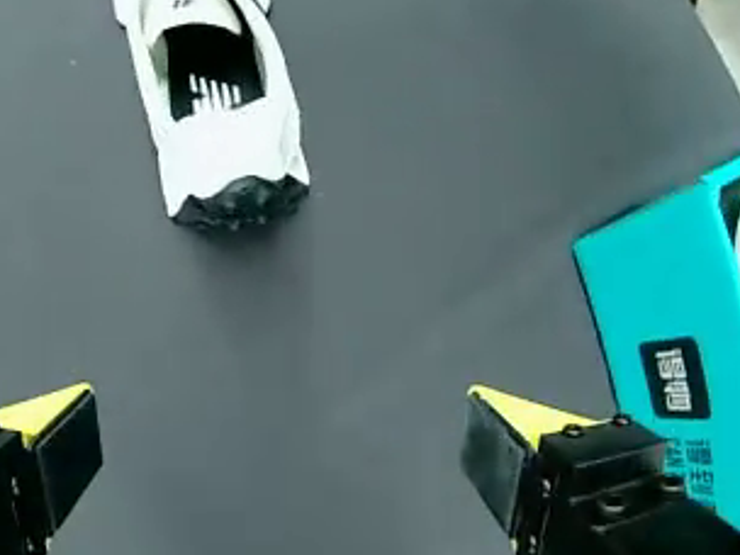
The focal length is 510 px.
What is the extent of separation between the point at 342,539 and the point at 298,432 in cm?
7.9

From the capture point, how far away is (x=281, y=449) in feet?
0.988

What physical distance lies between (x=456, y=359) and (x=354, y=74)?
0.211 meters

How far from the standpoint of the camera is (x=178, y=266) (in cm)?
30.6

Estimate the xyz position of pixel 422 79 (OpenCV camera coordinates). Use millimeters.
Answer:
(42, -145, 360)

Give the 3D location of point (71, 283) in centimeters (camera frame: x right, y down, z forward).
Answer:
(-19.0, 0.8, 29.0)

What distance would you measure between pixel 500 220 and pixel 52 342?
31.2 centimetres

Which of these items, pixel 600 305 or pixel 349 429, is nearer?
pixel 349 429

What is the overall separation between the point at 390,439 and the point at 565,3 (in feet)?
1.314

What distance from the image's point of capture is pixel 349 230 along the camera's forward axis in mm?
330

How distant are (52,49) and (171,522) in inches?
13.99

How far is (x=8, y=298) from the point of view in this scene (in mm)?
279

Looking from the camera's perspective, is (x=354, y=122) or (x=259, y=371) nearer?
(x=259, y=371)

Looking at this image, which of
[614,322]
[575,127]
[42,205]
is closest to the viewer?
[42,205]

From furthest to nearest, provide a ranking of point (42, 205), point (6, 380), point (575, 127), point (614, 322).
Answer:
point (575, 127) → point (614, 322) → point (42, 205) → point (6, 380)

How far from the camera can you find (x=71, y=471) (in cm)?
9.5

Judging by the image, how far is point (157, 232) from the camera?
0.306 meters

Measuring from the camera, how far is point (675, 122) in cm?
40.5

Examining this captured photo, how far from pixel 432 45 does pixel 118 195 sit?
0.851ft

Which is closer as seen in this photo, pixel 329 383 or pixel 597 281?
pixel 329 383

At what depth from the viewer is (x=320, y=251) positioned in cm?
32.4

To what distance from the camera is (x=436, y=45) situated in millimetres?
368

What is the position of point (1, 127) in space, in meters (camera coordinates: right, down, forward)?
(-0.269, -0.105, 0.293)
